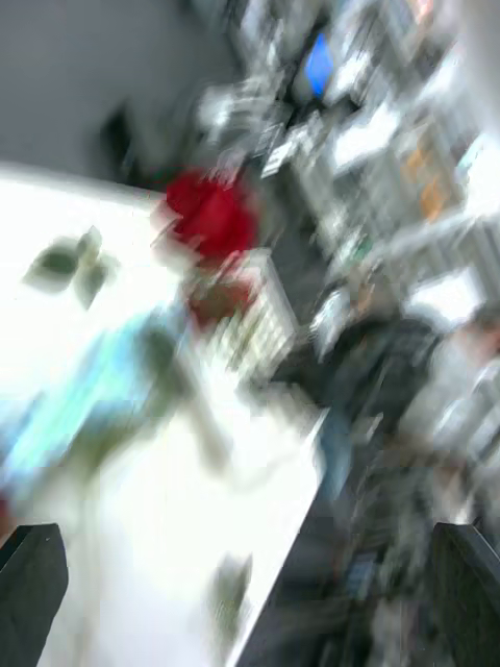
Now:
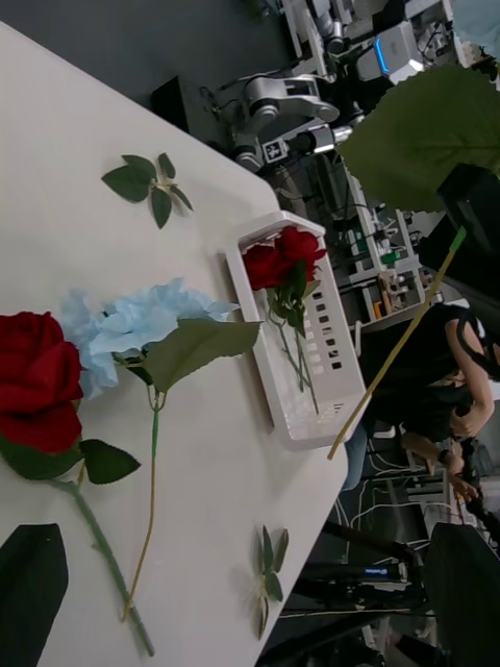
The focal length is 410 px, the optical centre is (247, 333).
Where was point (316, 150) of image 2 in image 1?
[264, 169]
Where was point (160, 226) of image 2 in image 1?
[89, 305]
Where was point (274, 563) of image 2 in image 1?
[235, 597]
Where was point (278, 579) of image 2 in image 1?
[241, 612]
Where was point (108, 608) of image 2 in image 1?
out of view
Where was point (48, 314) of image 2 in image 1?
out of view
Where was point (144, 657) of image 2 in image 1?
out of view
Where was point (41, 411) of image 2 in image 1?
out of view
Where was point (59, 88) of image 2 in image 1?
out of view
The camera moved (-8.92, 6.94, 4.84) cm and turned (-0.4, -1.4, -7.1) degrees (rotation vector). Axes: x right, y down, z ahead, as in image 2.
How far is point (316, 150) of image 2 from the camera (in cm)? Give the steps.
Same point in image 1: (264, 169)
Lens distortion: small
Corrected for the turn = (264, 169) rotated by (0.4, 1.4, 7.1) degrees = (295, 169)
Shift in x = 295 − 316 = -21 px
Pixels from centre = 295 − 247 = 48 px
Depth = (focal length × move right − pixels from centre × move ahead) / shift = (410 × (-8.92) − 48 × 4.84) / (-21) = (-3657.2 − 232.32) / (-21) = -3889.52 / (-21) = 185.2 cm
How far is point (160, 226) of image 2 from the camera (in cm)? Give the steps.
Same point in image 1: (89, 305)
Lens distortion: small
Corrected for the turn = (89, 305) rotated by (0.4, 1.4, 7.1) degrees = (105, 284)
Shift in y = 284 − 226 = 58 px
Pixels from centre = 284 − 333 = -49 px
Depth = (focal length × move down − pixels from centre × move ahead) / shift = (410 × 6.94 − (-49) × 4.84) / 58 = (2845.4 − (-237.16)) / 58 = 3082.56 / 58 = 53.1 cm
